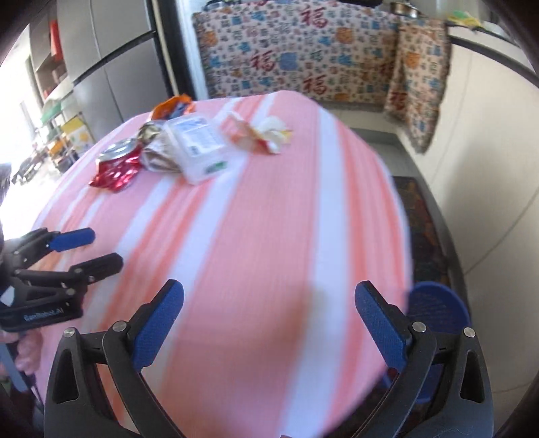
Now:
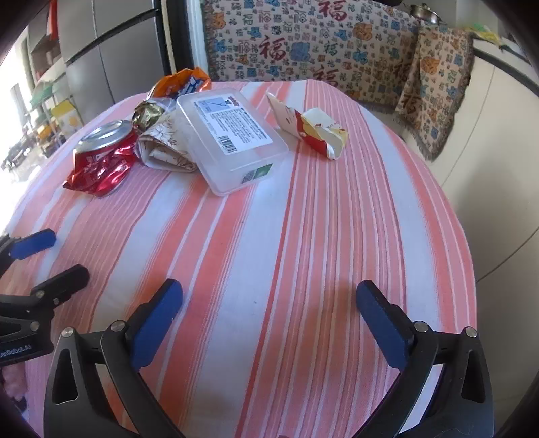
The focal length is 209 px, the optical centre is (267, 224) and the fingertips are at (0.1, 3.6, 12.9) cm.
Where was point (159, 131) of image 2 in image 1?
[156, 145]
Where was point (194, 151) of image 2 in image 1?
[178, 157]
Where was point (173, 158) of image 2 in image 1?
[166, 163]
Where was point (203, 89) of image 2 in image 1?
[189, 111]
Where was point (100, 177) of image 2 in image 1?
[116, 178]
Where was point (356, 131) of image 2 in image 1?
[305, 131]
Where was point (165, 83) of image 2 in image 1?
[161, 108]
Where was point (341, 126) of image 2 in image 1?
[289, 128]
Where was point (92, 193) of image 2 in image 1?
[110, 190]
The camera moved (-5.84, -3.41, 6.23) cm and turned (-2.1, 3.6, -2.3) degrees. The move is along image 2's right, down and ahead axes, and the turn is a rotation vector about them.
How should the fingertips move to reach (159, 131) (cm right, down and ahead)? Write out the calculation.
In image 1: (156, 145)
Lens distortion: too large to triangulate
Depth ≈ 14.8 cm
Right of the camera ≈ -9.2 cm
Down from the camera ≈ -7.9 cm
Offset = (right, down, depth) − fingertips = (-9.2, -7.9, 14.8) − (0.1, 3.6, 12.9) = (-9.3, -11.5, 1.9) cm
Between the fingers? no
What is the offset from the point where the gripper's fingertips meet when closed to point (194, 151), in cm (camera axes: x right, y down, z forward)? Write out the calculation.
In image 1: (178, 157)
Lens distortion: too large to triangulate
Depth ≈ 14.3 cm
Right of the camera ≈ -5.5 cm
Down from the camera ≈ -5.5 cm
Offset = (right, down, depth) − fingertips = (-5.5, -5.5, 14.3) − (0.1, 3.6, 12.9) = (-5.6, -9.1, 1.4) cm
Between the fingers? no
